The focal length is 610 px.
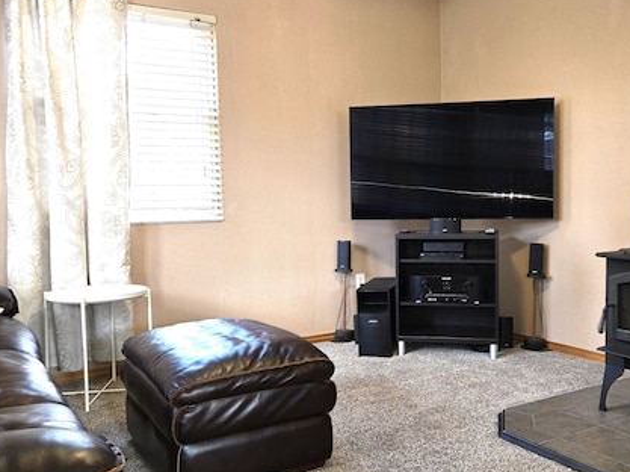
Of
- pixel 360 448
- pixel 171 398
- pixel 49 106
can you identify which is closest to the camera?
pixel 171 398

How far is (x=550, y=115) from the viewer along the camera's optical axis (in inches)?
153

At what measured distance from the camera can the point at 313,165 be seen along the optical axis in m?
4.53

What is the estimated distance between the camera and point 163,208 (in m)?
4.05

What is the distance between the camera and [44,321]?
364 cm

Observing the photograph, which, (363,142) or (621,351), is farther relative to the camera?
(363,142)

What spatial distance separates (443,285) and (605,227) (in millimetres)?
1115

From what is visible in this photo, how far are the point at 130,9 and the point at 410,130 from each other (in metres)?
1.92

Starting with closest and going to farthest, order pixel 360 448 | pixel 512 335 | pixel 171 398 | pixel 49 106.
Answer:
1. pixel 171 398
2. pixel 360 448
3. pixel 49 106
4. pixel 512 335

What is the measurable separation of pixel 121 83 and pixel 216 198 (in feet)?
2.98

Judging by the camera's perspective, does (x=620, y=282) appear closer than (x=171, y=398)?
No

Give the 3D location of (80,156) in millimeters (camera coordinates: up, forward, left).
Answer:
(451, 3673, 1324)

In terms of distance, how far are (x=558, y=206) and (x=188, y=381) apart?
9.59 ft

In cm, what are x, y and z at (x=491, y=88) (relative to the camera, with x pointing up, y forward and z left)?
(111, 453, -134)

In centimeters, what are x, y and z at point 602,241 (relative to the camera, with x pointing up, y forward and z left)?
(-3, 375, -184)

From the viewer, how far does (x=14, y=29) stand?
11.5ft

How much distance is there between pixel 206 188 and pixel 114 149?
637 millimetres

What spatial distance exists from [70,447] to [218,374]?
1.08 metres

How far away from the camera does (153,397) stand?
230 cm

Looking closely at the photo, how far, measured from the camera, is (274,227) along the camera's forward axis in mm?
4403

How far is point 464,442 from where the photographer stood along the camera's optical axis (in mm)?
2587

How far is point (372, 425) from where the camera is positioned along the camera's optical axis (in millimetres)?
2838

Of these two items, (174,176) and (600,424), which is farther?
(174,176)
